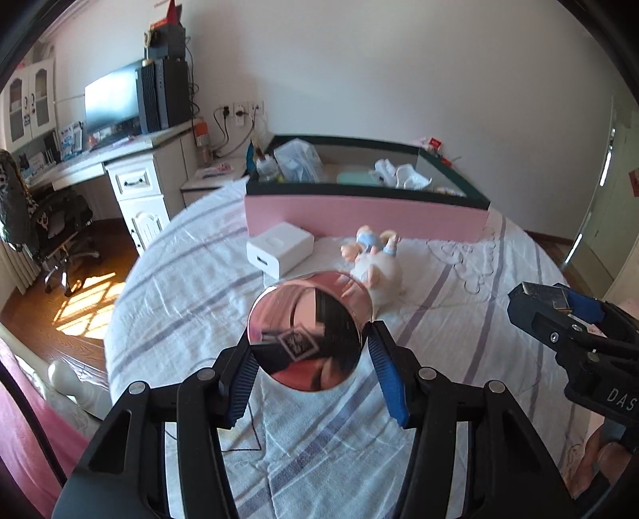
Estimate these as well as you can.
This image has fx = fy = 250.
<question>Can you work out the 3D position of the pig figurine relative to the camera? Please use x right, y down, z forward and give the numbers in millimeters.</question>
<answer>(43, 3, 164)</answer>
<question>Camera-frame coordinates of the rose-gold metal canister (x right, y down, z forward), in millimeters?</question>
<answer>(-2, 32, 92)</answer>
